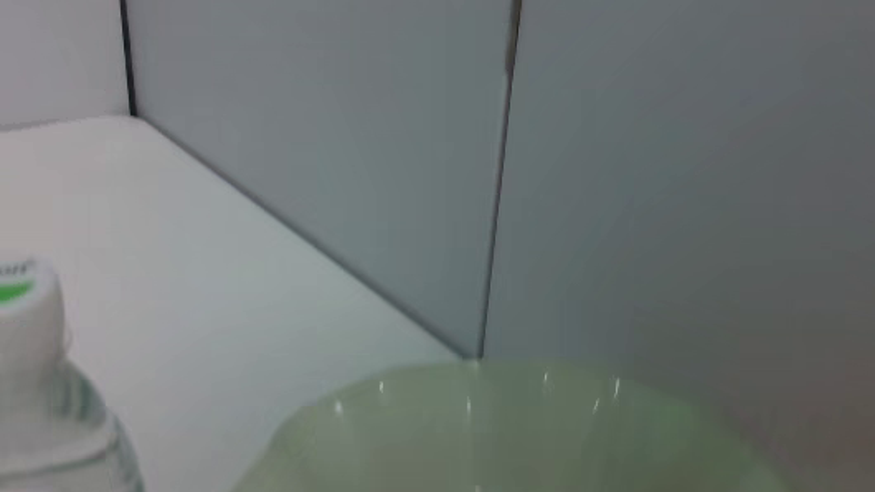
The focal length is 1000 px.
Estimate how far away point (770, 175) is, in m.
0.371
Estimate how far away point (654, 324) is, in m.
0.436
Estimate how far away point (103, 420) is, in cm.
26.9
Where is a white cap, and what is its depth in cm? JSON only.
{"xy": [30, 298], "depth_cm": 23.4}
